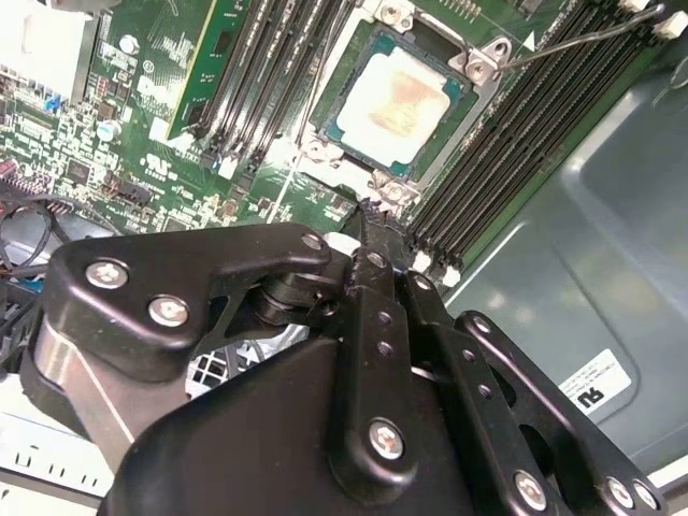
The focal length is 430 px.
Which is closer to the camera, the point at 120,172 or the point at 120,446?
the point at 120,446

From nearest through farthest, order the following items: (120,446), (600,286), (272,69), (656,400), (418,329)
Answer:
(120,446) < (418,329) < (656,400) < (600,286) < (272,69)

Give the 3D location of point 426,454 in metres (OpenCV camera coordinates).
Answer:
(0.014, 0.033, 0.072)

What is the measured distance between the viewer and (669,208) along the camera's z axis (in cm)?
15.8

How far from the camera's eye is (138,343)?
0.06m

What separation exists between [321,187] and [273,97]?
0.174 ft

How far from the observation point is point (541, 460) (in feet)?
0.31

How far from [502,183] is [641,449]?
13.6 cm

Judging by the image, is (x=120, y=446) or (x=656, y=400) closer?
(x=120, y=446)

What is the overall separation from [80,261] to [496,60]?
0.623 ft

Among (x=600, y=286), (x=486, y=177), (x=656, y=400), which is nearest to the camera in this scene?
(x=656, y=400)

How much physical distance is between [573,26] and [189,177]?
0.649ft

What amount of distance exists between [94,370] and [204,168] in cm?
18.0

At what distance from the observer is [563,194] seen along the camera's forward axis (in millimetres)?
211

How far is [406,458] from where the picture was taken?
0.06m

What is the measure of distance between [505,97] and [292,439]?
193 mm

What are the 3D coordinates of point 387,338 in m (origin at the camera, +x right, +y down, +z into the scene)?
(0.009, 0.017, 0.086)

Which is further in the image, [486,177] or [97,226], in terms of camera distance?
[97,226]

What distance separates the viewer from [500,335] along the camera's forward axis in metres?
0.12

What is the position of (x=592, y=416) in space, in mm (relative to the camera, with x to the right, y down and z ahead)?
(87, 55, 146)

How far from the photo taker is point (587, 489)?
0.265ft

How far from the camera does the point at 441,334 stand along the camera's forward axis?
0.325 ft

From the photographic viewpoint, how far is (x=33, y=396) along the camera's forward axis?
0.247 ft
